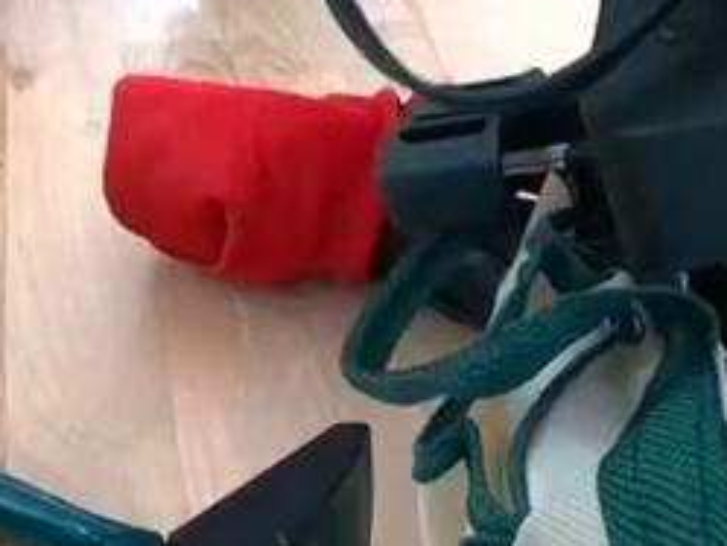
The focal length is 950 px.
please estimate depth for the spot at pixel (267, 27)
18.0 inches.
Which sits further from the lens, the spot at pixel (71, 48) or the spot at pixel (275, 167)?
The spot at pixel (71, 48).
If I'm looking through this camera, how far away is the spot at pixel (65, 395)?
11.5 inches.
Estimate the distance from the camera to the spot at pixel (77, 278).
12.9 inches.
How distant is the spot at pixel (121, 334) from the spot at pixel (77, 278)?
1.2 inches.
